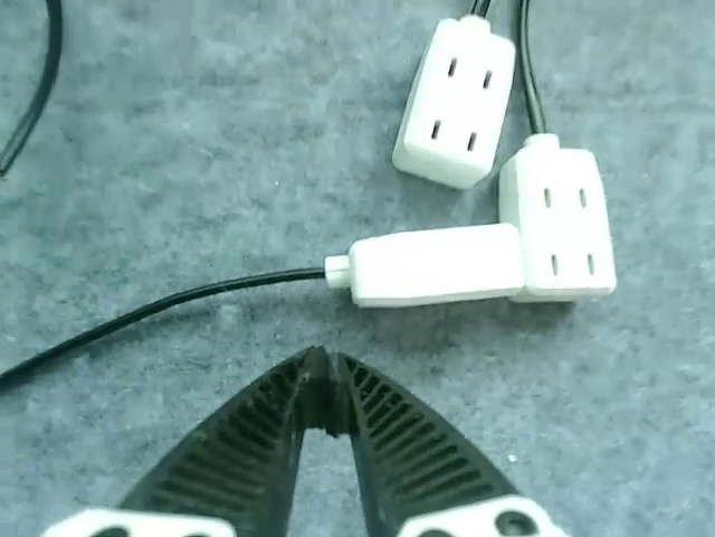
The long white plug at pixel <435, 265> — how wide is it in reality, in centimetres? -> 2.1 cm
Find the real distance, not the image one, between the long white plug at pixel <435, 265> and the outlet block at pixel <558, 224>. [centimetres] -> 4.3 cm
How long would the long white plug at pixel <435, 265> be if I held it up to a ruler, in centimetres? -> 5.6 cm
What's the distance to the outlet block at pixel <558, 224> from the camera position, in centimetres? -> 15.5 cm
